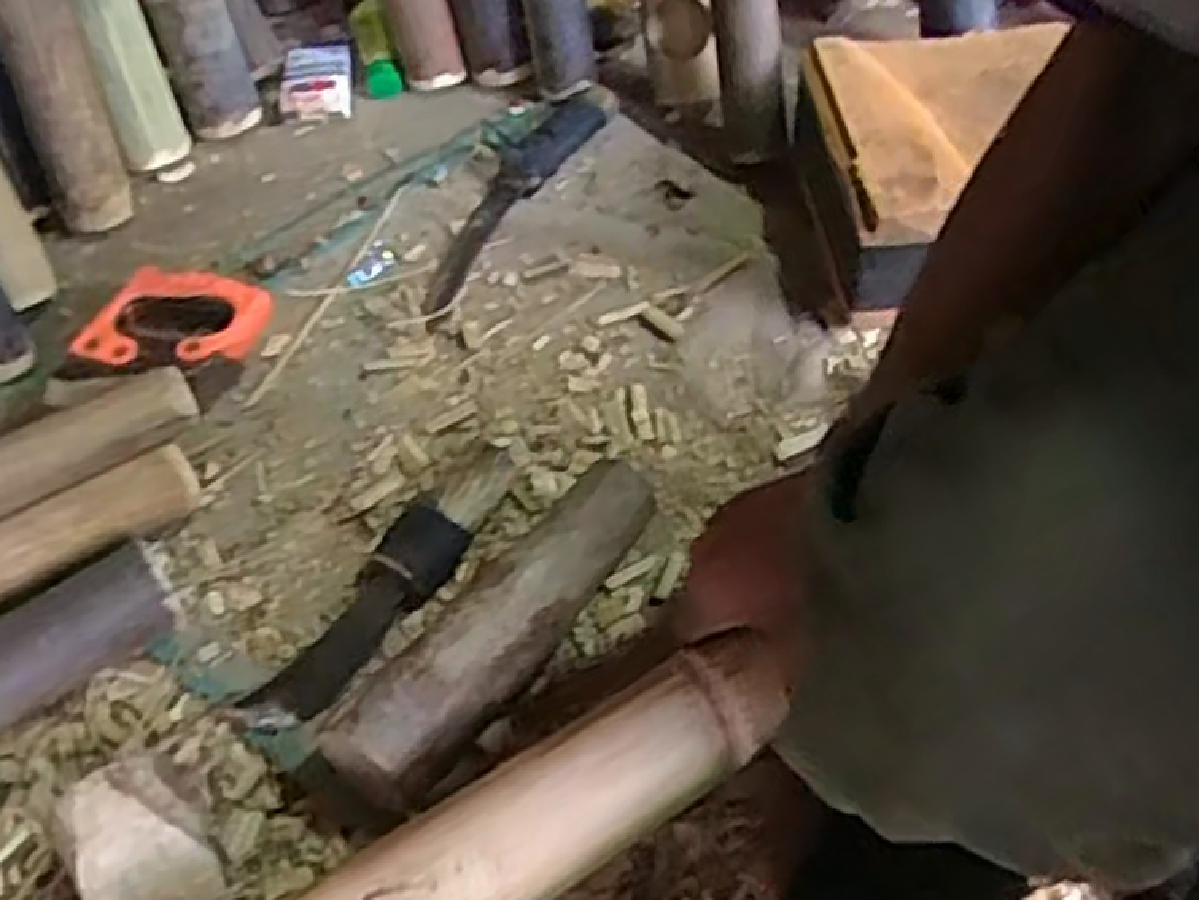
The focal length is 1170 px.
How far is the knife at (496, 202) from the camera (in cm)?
98.3
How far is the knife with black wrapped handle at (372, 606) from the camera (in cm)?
74.2
